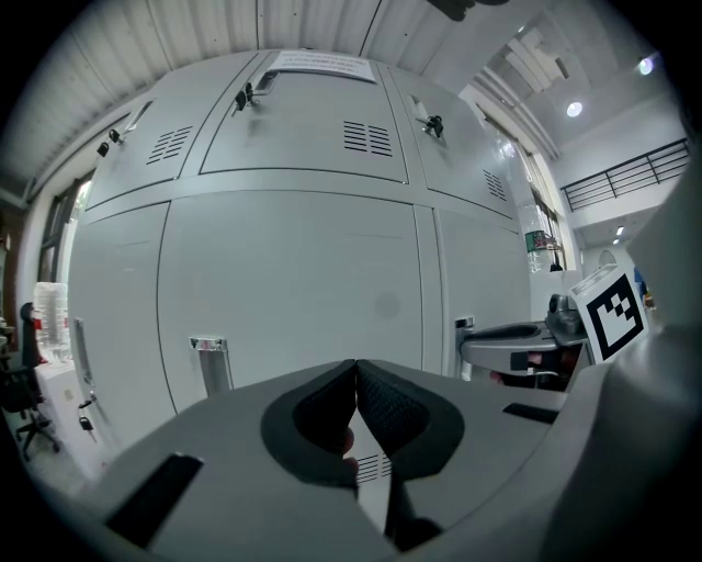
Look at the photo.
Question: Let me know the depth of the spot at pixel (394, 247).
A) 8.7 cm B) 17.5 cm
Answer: B

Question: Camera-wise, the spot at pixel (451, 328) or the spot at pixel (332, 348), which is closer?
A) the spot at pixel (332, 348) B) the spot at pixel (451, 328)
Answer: A

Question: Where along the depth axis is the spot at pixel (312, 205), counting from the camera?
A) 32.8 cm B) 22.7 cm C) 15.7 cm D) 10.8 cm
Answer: C

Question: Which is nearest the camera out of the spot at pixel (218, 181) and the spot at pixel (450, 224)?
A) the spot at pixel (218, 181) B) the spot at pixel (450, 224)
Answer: A

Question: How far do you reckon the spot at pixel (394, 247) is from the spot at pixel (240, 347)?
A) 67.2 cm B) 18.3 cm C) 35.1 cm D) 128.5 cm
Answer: B

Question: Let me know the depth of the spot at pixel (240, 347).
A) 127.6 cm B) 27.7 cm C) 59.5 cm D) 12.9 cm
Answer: D

